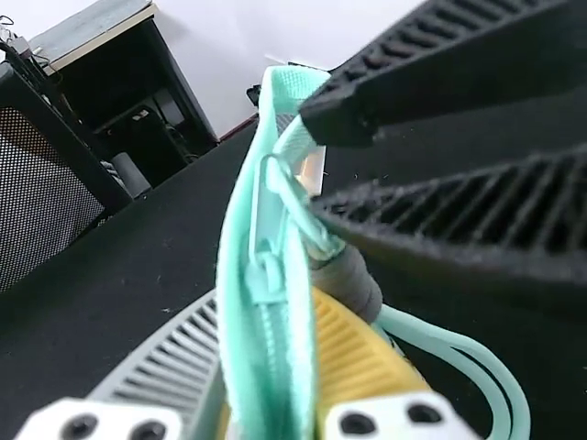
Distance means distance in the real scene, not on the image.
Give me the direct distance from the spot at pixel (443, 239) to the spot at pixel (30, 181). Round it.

approx. 0.63 metres

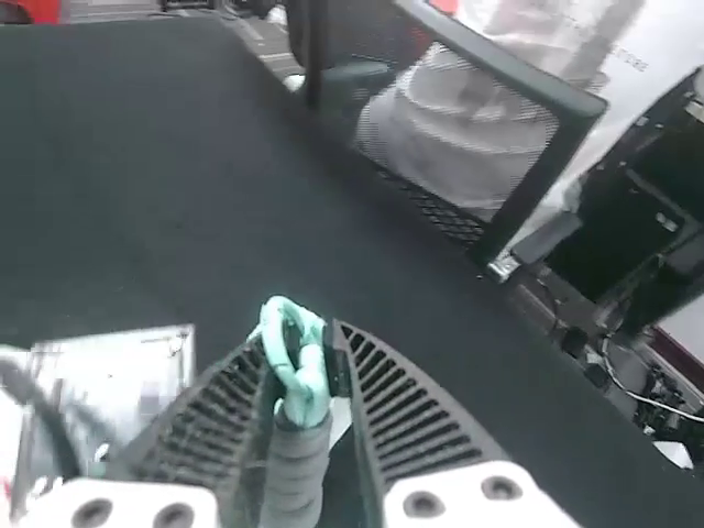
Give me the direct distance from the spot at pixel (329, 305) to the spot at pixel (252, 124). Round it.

approx. 0.25 metres

